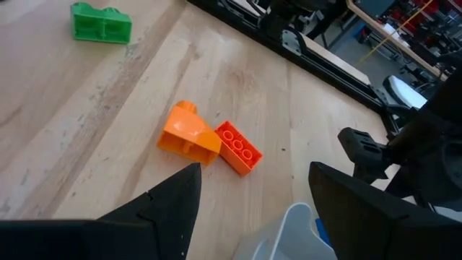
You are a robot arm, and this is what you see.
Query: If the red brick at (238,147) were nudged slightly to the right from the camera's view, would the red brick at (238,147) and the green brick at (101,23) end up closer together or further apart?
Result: Further apart.
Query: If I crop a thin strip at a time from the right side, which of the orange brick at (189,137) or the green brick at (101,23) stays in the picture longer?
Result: The green brick.
